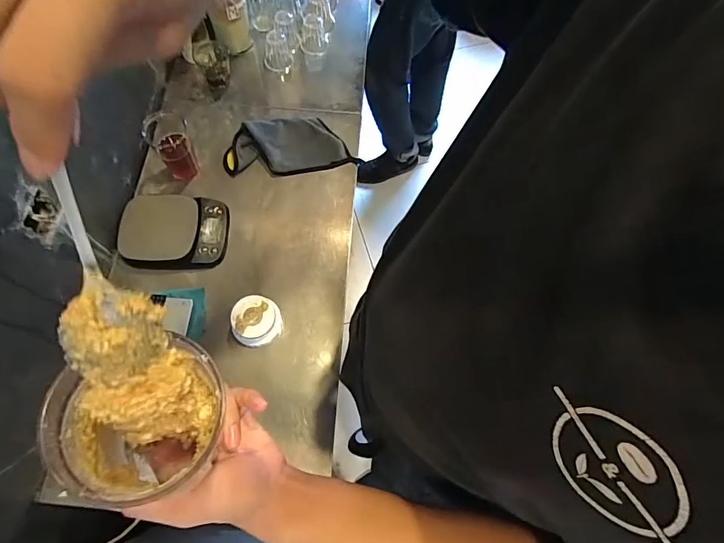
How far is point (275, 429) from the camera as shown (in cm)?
69.2

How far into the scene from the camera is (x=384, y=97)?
1.457 m

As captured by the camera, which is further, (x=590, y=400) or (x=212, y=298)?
(x=212, y=298)

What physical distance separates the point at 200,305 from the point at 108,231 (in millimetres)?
227

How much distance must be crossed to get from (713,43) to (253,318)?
654 millimetres

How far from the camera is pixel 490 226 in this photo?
0.261m

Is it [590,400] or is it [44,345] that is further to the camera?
[44,345]

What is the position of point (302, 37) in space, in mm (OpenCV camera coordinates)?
(-145, -570, 1018)

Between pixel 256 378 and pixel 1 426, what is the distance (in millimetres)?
353

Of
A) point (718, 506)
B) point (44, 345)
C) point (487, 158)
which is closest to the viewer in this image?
point (718, 506)

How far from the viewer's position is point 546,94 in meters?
0.235

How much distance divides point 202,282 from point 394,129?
1033 mm

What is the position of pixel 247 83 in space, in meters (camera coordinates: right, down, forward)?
(-0.293, -0.477, 1.054)

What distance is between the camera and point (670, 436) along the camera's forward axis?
0.542ft

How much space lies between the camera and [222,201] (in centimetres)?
83.7

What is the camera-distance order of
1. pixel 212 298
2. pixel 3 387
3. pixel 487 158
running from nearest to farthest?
pixel 487 158
pixel 3 387
pixel 212 298

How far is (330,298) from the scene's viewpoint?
794mm

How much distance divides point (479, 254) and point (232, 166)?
0.732 metres

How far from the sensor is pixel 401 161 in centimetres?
164.5

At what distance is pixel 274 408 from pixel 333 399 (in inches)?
3.95

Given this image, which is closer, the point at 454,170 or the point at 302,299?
the point at 454,170

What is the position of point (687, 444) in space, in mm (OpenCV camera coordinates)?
(119, 63, 161)

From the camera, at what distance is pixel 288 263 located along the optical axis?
81.5 cm
